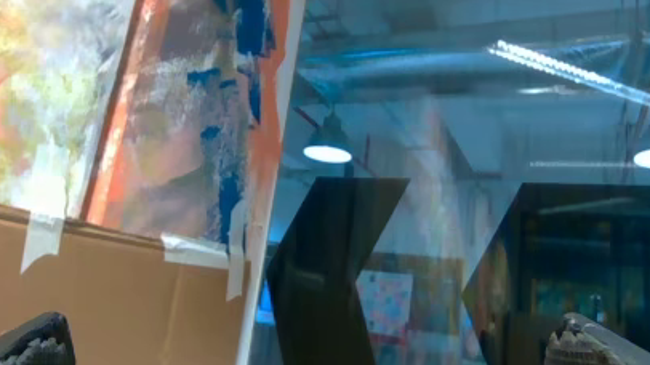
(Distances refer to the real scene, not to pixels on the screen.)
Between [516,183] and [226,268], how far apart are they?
568 millimetres

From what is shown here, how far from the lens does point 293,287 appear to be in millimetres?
1094

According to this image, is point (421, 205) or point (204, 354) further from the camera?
point (421, 205)

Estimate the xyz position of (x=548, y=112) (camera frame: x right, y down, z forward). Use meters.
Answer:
(0.416, -0.130, 0.978)

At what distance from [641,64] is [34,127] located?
0.99 m

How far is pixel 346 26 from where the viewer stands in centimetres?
121.9

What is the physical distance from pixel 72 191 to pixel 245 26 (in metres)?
0.52

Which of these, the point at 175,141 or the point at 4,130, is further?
the point at 175,141

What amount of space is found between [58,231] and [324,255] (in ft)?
1.80

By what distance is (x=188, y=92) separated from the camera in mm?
892

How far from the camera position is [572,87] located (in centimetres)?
97.3

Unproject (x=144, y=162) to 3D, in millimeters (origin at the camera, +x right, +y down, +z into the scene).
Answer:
(-284, -32, 807)

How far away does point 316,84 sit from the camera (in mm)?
1208

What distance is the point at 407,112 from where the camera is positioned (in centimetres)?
109.6

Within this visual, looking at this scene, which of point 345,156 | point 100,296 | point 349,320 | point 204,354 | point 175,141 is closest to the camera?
point 100,296

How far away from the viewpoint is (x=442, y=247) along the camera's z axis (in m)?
0.99

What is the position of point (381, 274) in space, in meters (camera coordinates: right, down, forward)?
(0.109, 0.178, 1.028)

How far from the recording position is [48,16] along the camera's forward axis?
0.64 m

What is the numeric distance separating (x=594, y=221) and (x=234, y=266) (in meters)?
0.66

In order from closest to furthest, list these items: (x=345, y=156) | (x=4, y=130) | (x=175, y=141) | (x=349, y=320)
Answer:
(x=4, y=130) → (x=175, y=141) → (x=349, y=320) → (x=345, y=156)

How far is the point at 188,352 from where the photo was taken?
911 millimetres

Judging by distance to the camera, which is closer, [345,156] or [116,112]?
[116,112]

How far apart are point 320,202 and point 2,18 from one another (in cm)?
68.9
